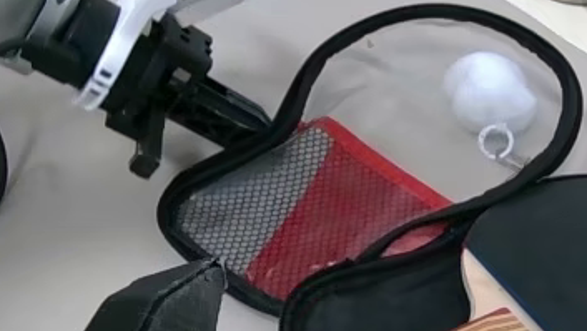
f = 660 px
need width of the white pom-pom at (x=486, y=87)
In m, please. 0.056
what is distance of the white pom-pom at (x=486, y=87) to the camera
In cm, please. 42.6
